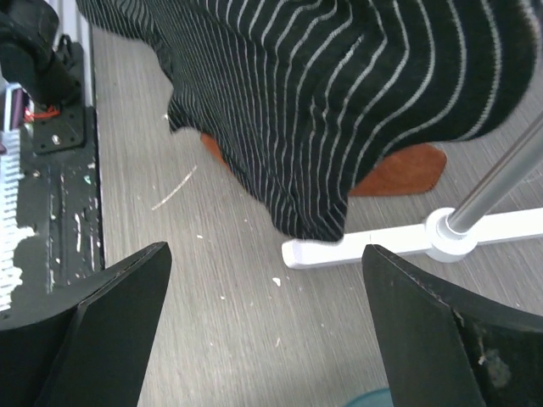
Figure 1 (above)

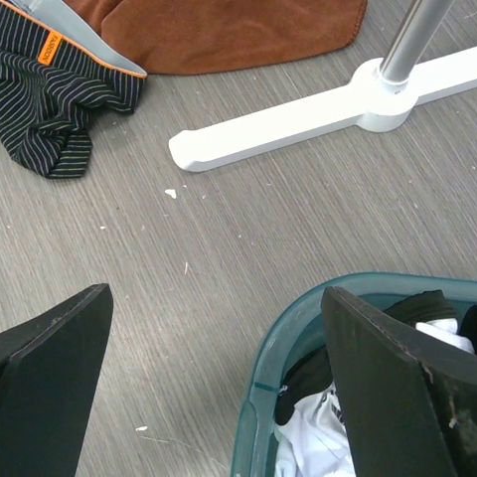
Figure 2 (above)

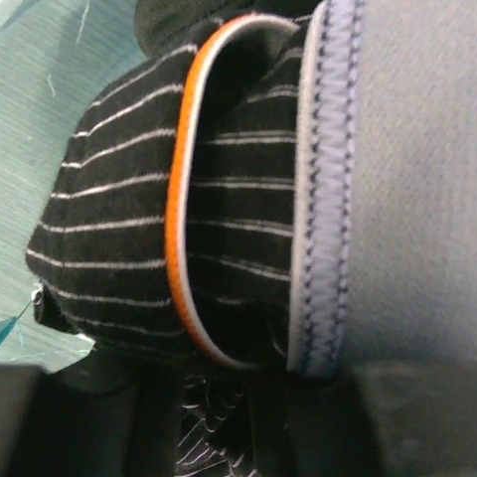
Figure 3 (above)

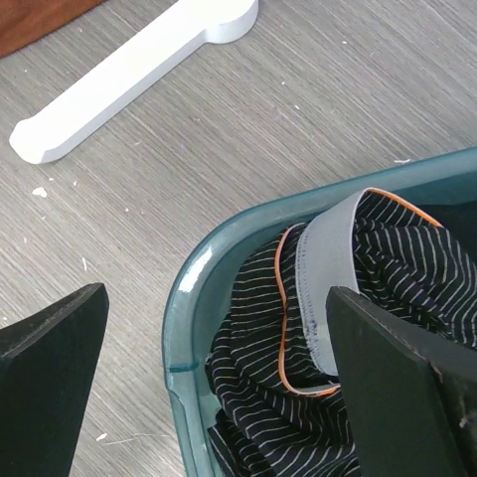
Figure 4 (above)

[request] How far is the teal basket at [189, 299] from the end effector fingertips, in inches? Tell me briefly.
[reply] I'd put it at 3.3 inches.
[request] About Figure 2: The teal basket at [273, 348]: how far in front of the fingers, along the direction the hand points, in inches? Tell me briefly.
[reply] Roughly 1.2 inches ahead of the tips.
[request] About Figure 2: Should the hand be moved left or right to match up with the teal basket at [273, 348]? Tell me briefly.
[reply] Right.
